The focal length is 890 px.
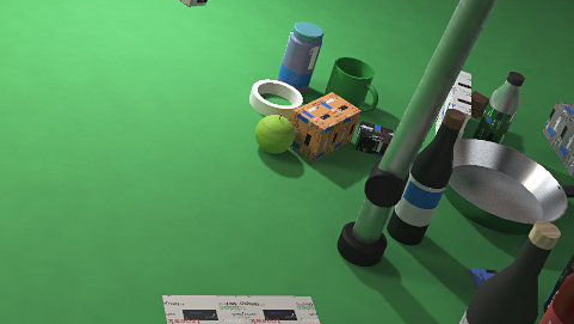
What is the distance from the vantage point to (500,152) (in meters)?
1.644

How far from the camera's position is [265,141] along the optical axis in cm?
147.2

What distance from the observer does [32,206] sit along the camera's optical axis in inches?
49.09

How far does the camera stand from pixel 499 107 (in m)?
1.627

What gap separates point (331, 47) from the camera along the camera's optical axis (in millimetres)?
1886

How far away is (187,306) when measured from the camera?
1167mm

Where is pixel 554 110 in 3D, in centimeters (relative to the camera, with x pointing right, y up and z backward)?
(54.3, 10.4, -179.1)

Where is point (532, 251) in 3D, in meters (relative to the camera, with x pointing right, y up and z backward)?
(0.274, -0.100, -0.985)

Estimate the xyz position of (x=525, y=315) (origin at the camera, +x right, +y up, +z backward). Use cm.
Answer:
(27.4, -17.5, -101.4)

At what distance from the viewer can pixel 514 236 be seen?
4.903ft

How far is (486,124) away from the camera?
5.433ft

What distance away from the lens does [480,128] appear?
167.1 centimetres
